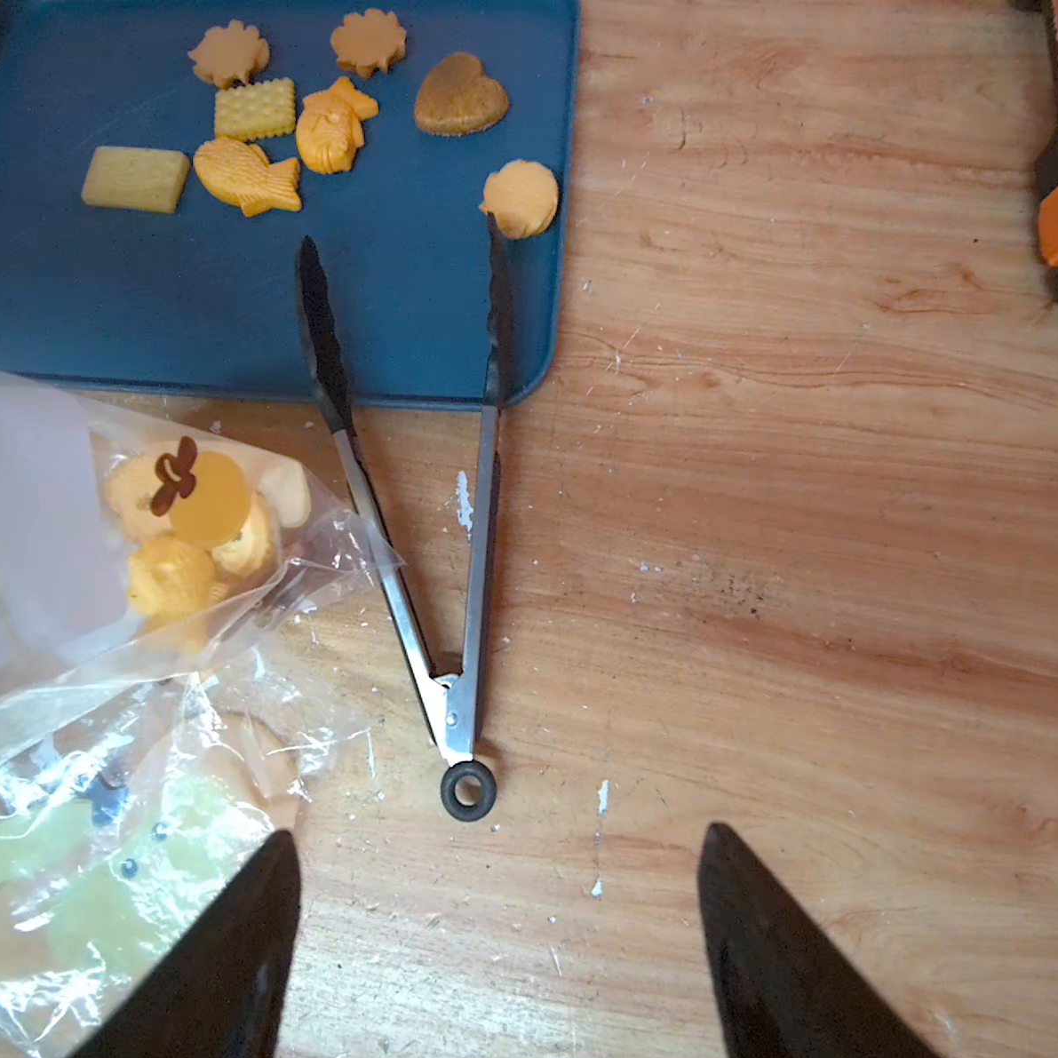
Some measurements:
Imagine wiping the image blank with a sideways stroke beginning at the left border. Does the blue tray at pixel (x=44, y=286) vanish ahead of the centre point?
yes

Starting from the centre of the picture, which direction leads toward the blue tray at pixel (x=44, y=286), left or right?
left

